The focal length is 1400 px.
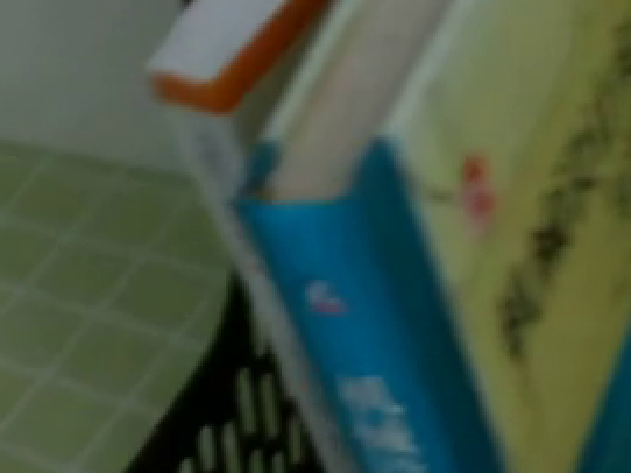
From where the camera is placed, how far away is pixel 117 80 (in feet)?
2.186

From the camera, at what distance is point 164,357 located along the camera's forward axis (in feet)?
1.977

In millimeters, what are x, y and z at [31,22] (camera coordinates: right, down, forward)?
(-133, -100, 665)

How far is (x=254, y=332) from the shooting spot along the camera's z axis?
1.529 feet

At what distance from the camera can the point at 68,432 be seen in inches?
23.04

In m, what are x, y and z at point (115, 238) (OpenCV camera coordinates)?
(-0.095, 0.001, 0.668)

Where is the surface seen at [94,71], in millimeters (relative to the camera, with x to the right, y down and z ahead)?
(-104, -78, 670)

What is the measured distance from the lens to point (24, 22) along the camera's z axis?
668 mm

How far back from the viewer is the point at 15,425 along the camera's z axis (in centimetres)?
59.7

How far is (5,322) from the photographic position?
0.647 m

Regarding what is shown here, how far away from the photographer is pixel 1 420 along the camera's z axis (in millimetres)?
602

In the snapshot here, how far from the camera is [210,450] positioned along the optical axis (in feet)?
1.491

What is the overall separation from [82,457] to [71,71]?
0.662 ft

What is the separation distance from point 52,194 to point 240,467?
27.6cm
